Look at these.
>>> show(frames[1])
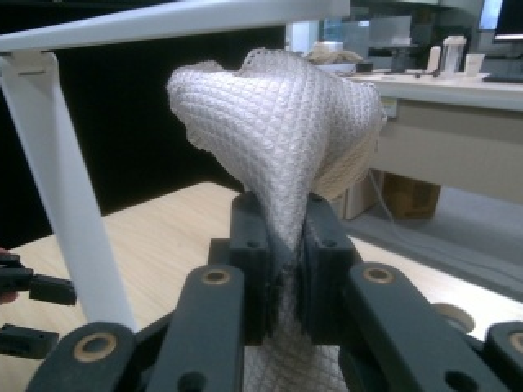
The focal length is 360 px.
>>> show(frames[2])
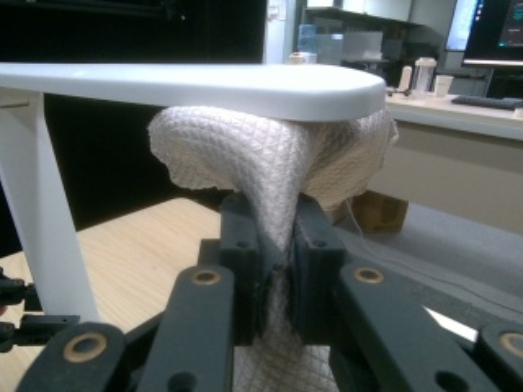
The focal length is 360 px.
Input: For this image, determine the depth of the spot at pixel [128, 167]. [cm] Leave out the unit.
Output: 119.1
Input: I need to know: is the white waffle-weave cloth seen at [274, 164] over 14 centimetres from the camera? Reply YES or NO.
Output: NO.
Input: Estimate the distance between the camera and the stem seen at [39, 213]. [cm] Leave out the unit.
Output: 22.8
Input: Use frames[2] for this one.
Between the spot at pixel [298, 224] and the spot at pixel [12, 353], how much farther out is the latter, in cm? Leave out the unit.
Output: 28.7
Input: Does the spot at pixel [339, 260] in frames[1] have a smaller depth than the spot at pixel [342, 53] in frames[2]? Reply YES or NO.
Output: YES.
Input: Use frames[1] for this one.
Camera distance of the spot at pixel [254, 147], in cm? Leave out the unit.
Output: 8.8
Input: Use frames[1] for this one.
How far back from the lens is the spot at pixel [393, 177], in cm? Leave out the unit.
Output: 196.6
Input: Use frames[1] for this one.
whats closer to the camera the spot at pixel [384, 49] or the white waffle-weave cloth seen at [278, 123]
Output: white waffle-weave cloth seen at [278, 123]
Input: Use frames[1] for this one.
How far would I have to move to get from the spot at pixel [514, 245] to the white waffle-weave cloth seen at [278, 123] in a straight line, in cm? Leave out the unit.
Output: 208.2
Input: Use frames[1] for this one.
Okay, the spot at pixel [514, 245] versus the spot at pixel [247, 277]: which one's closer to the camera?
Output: spot at pixel [247, 277]
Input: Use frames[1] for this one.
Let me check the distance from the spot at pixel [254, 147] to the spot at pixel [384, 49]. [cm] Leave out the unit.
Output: 531.3
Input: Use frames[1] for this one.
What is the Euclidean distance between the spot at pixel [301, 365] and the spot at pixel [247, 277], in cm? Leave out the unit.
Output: 2.6
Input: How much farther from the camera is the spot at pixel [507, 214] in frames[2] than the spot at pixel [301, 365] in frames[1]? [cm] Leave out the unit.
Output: 132.8
